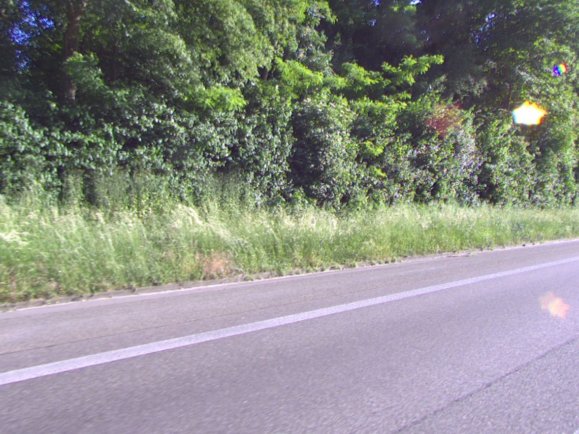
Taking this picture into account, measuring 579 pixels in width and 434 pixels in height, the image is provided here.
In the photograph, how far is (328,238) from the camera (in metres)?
13.1

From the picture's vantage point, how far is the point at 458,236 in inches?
699

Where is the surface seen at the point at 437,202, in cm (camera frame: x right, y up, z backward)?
(679, 65, -2457)

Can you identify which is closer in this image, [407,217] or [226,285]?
[226,285]

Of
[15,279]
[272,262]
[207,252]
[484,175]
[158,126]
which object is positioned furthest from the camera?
[484,175]

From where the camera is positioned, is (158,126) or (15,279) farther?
(158,126)

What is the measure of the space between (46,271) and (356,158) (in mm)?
14668

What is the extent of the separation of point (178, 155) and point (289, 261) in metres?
4.97

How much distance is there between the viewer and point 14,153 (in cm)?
1090

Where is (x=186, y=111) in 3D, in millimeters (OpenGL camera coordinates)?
(-3079, 3011, -14731)

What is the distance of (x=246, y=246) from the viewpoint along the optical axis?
35.4 ft

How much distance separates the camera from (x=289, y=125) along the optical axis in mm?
17912

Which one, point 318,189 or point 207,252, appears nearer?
point 207,252

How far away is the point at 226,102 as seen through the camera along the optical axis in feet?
50.8

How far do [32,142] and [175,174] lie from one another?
12.7ft

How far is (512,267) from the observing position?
12546 millimetres

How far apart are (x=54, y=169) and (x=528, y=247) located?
630 inches

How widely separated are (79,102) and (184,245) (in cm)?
570

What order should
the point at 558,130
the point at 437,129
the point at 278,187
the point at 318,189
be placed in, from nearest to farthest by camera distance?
1. the point at 278,187
2. the point at 318,189
3. the point at 437,129
4. the point at 558,130

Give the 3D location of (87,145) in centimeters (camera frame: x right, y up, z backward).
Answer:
(-519, 175, -1239)

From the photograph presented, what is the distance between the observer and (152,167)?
45.4ft

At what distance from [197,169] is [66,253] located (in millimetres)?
7166

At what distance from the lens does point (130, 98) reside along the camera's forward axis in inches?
585
